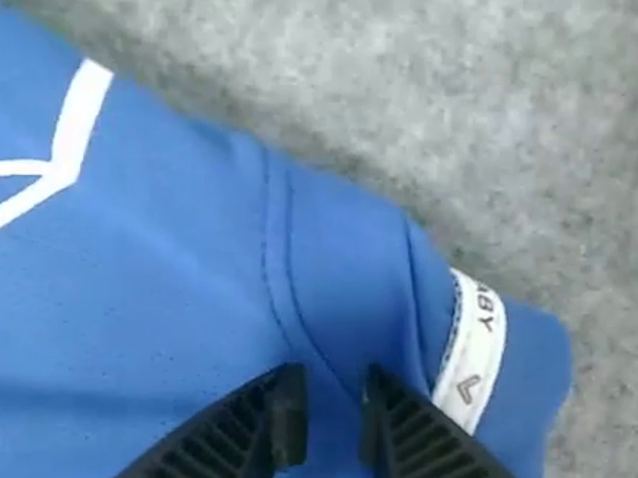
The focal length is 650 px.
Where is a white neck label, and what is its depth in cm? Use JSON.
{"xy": [471, 351], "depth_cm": 12.3}
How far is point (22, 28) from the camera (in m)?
0.11
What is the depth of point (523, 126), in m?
0.13
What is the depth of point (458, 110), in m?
0.12
